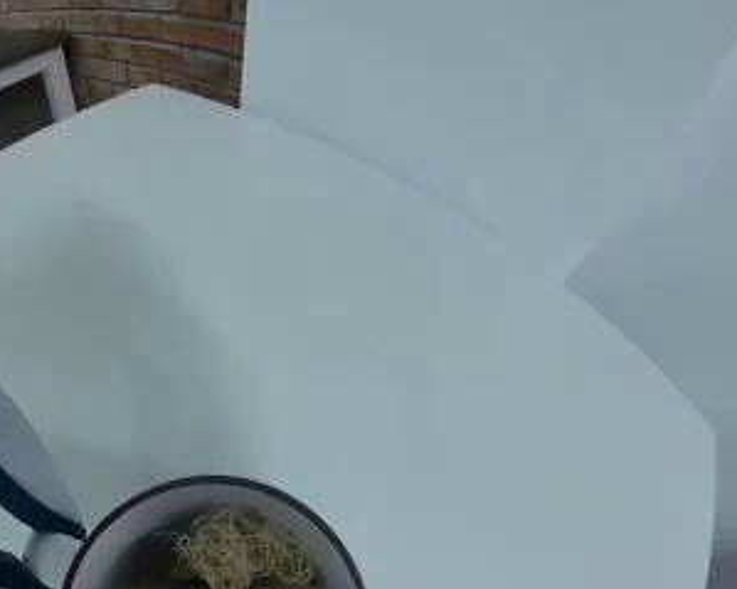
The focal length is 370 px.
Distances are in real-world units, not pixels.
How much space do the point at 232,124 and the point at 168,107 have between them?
9.5 centimetres

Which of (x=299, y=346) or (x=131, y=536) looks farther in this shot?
(x=299, y=346)

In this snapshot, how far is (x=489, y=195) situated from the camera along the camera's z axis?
0.377 meters

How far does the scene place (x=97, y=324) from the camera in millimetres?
194

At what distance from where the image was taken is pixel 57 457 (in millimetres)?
134

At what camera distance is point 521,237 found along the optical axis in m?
0.382

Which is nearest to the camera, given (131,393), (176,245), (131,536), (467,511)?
(131,536)

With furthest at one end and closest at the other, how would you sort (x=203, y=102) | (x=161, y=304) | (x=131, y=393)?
1. (x=203, y=102)
2. (x=161, y=304)
3. (x=131, y=393)

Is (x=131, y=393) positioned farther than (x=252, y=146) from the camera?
No

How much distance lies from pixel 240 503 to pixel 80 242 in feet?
0.834

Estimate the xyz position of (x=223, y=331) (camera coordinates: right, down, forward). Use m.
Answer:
(-0.089, 0.021, 0.221)

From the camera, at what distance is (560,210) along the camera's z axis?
0.351 meters

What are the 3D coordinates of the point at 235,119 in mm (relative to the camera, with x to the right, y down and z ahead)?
(-141, -212, 420)

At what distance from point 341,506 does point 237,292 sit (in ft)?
0.505

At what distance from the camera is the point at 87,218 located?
254 mm

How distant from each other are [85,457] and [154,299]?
0.115 meters

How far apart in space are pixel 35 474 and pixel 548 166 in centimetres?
40.0

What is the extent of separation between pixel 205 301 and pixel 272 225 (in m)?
0.098

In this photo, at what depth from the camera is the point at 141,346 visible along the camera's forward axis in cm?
19.5

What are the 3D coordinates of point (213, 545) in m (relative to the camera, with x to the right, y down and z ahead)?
(-0.041, 0.072, 0.085)

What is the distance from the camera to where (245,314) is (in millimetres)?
235

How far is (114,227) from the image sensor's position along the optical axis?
254 mm

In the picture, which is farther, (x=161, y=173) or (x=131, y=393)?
(x=161, y=173)
